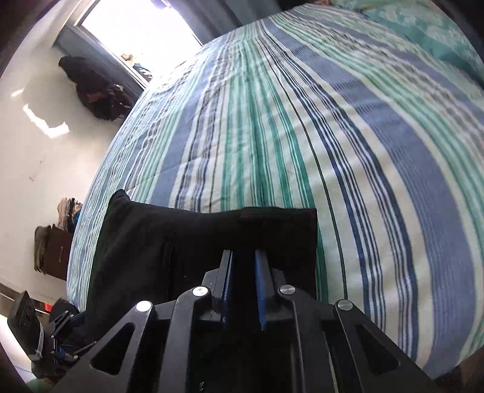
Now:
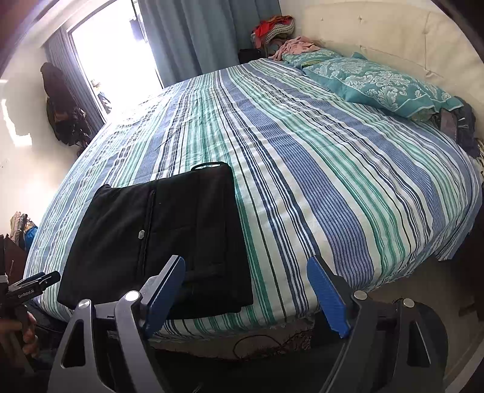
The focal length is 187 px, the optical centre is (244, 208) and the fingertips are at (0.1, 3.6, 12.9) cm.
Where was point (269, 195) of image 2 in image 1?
[372, 245]
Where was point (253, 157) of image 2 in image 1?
[338, 143]
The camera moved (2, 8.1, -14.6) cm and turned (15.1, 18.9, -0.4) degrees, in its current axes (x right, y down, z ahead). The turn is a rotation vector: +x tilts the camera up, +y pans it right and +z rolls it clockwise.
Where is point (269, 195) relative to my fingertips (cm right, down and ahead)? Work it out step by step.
Same point in image 1: (372, 245)
Lens distortion: noticeable, but triangulation still works here
With the camera's turn undone = (372, 245) rotated by (-15.1, -18.9, 0.4) degrees = (302, 291)
Parallax in y = 291 − 195 = 96 px
Pixels from centre = 291 − 208 = 83 px
Depth = (focal length × move down − pixels from centre × move ahead) / parallax = (187 × 8.1 − 83 × (-14.6)) / 96 = (1514.7 − (-1211.8)) / 96 = 2726.5 / 96 = 28.4 cm
Right of the camera = (x − centre x) × depth / focal length = (269 − 244) × 28.4 / 187 = 3.8 cm
Down from the camera = (y − centre y) × depth / focal length = (195 − 208) × 28.4 / 187 = -2.0 cm
Offset = (right, down, depth) − fingertips = (3.8, -2.0, 28.4) − (0.1, 3.6, 12.9) = (3.7, -5.6, 15.5) cm
If I closed now, would that point be between the fingertips? no
